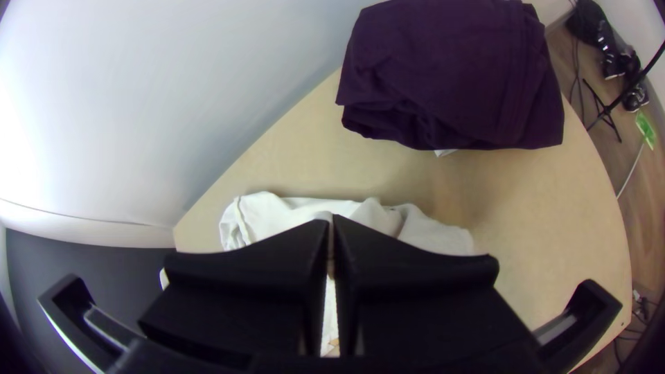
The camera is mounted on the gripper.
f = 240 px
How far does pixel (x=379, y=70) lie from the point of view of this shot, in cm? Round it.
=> Its depth is about 28 centimetres.
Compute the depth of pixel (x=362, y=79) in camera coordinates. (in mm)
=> Roughly 289 millimetres from the viewpoint.
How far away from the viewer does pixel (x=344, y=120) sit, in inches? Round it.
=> About 13 inches.
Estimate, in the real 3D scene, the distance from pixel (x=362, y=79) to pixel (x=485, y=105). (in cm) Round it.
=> Approximately 15 centimetres.
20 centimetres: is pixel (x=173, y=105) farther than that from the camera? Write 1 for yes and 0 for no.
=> 1
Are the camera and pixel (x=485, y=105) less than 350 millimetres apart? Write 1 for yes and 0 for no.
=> 1
